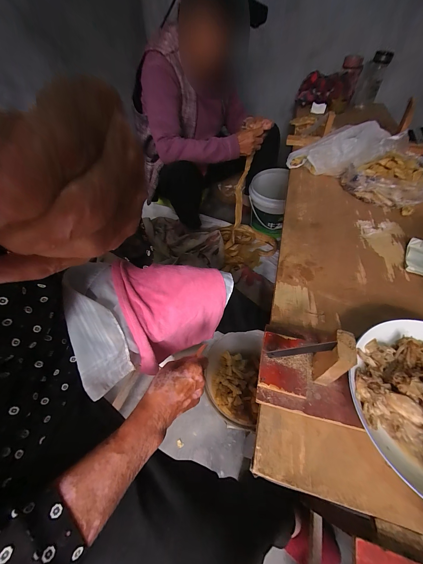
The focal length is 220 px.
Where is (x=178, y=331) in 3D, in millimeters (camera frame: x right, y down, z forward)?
(-68, 100, 448)

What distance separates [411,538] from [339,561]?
1.352ft

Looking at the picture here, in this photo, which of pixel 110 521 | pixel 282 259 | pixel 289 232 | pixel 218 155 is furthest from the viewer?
pixel 218 155

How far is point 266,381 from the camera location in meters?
0.302

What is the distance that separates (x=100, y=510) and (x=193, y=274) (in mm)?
353

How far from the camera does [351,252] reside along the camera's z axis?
46.8cm

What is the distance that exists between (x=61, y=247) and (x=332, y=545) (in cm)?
80.4

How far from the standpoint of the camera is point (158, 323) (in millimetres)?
415

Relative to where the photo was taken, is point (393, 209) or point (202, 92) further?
point (202, 92)

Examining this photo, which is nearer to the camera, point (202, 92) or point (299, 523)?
point (299, 523)

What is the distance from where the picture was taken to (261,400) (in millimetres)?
298

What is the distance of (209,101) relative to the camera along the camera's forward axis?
1037 mm

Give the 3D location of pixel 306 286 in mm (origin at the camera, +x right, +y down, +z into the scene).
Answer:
(184, 10, 423)

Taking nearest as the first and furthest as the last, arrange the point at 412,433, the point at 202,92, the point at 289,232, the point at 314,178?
the point at 412,433
the point at 289,232
the point at 314,178
the point at 202,92

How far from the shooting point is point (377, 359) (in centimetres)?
29.8

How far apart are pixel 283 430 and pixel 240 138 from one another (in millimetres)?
835

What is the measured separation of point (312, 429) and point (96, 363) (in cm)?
31.8

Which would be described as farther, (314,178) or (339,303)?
(314,178)

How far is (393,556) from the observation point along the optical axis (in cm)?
22.7

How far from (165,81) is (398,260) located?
0.986 m

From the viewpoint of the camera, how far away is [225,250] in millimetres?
1050

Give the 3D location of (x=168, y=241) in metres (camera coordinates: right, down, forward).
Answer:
(-0.212, -0.201, 1.084)

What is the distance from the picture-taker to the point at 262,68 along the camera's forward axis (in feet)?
2.472
